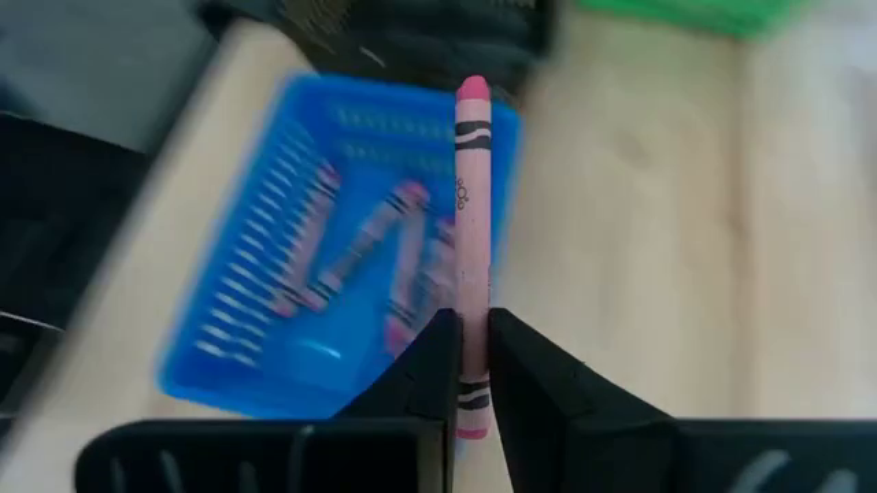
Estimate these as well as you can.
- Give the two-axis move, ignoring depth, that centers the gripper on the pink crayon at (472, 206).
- left: 0.3 cm / up: 3.0 cm
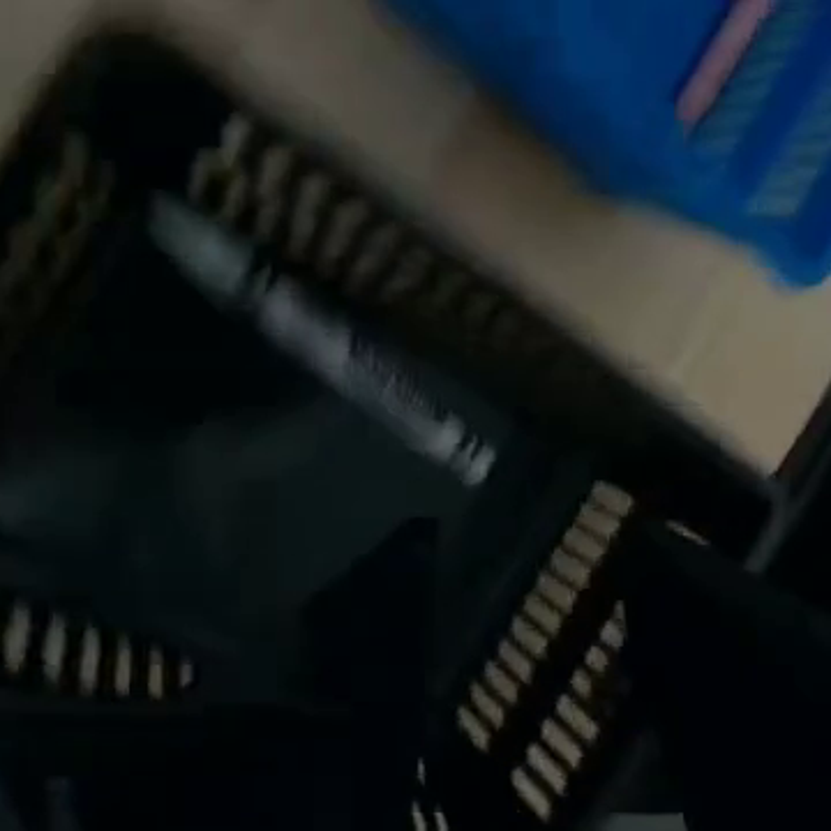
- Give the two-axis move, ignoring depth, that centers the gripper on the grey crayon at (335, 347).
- left: 3.9 cm / up: 1.5 cm
